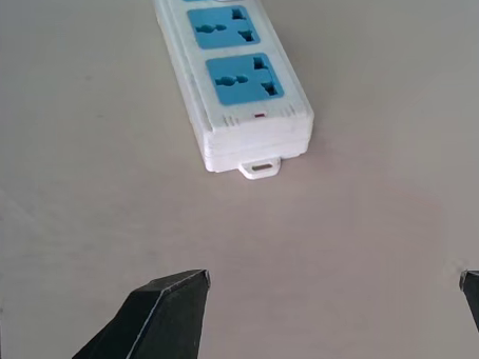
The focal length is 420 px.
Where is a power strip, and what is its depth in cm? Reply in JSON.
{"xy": [250, 114], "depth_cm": 20.7}
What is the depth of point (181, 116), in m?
0.242
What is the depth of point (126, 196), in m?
0.212
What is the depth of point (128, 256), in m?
0.198
